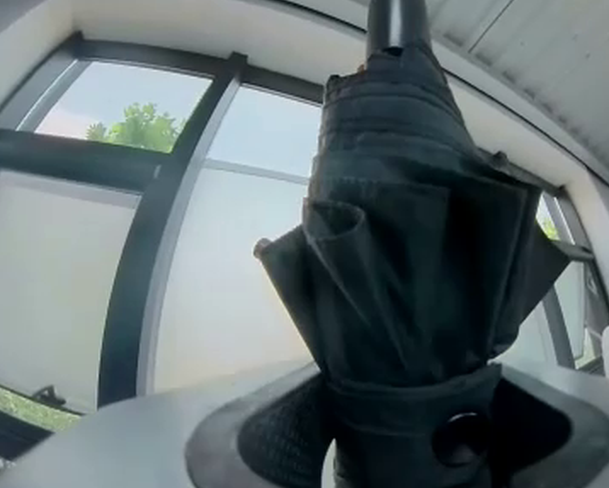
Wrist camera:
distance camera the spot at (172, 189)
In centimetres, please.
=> 76.7
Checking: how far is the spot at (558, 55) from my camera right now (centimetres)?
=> 75.6
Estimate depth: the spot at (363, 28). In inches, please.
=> 36.5
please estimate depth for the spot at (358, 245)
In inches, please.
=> 2.4
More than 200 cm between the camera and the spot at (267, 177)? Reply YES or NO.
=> NO.
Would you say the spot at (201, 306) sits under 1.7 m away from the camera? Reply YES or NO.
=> YES.
